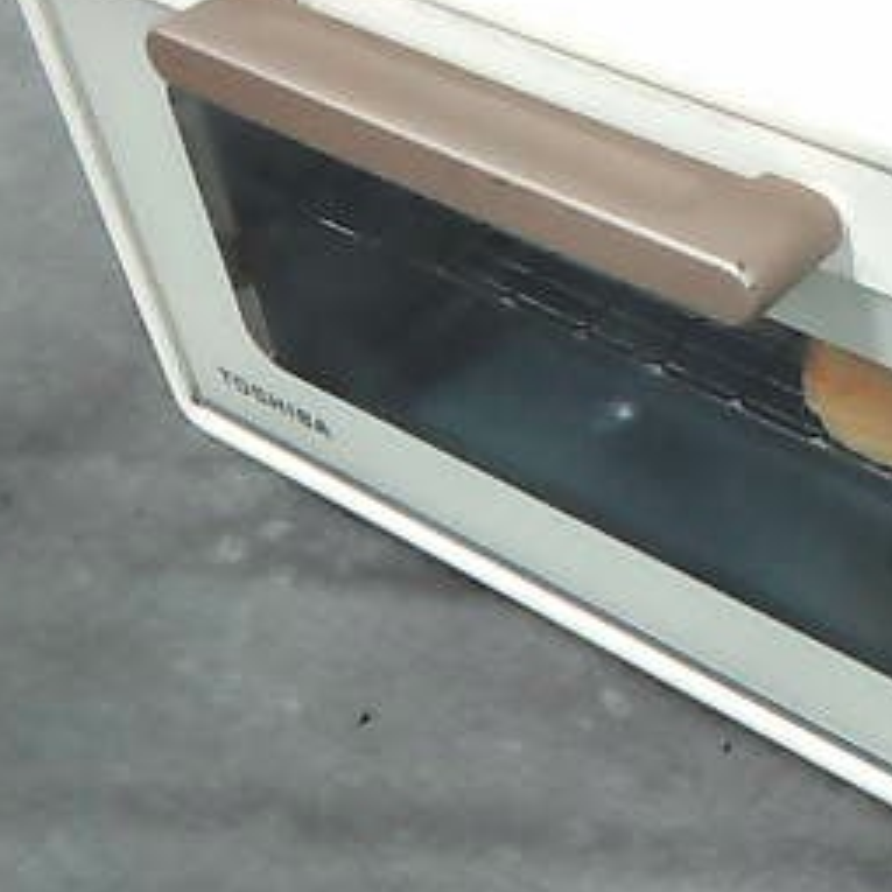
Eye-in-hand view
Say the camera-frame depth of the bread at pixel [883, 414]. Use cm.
33.4 cm
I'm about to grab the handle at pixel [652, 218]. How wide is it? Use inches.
0.9 in
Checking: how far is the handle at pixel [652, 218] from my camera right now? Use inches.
9.8 in
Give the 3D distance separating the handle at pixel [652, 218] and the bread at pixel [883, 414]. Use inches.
4.0 in
